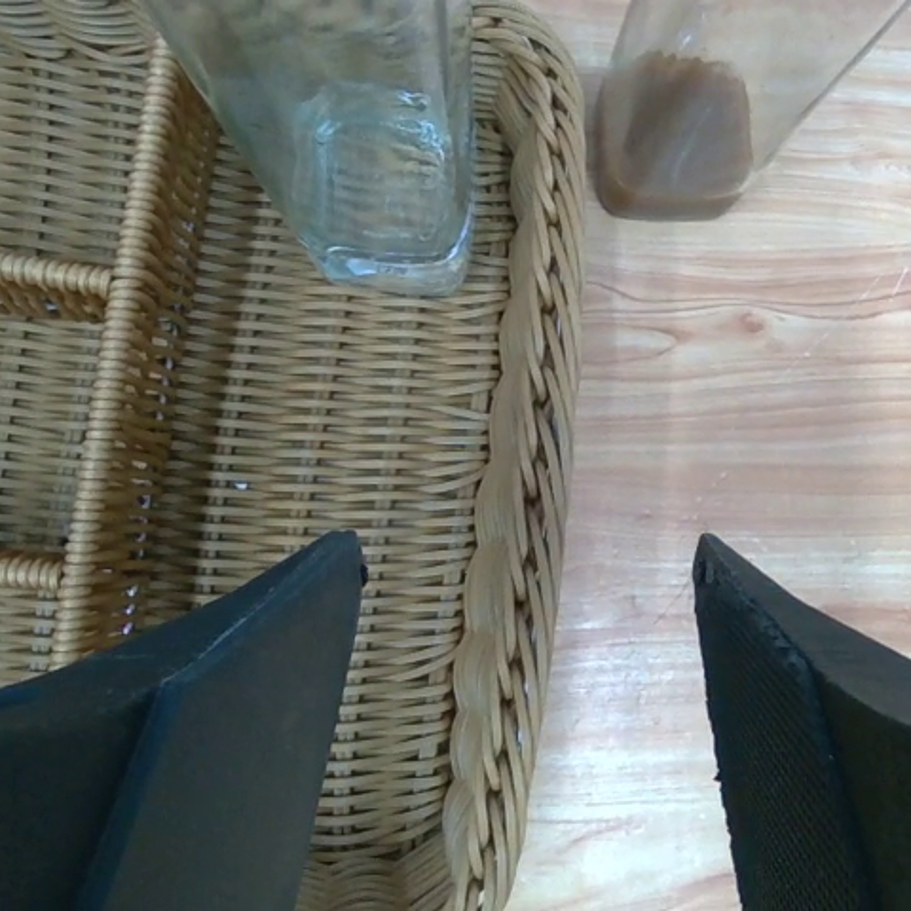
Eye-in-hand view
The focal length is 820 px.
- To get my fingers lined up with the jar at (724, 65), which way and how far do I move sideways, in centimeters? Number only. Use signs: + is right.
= 5
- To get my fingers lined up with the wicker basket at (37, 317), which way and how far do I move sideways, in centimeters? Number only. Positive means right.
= -17
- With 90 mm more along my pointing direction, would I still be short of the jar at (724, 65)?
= Yep
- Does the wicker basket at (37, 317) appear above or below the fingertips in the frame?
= Above
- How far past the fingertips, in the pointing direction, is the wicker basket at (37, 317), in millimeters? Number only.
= 128
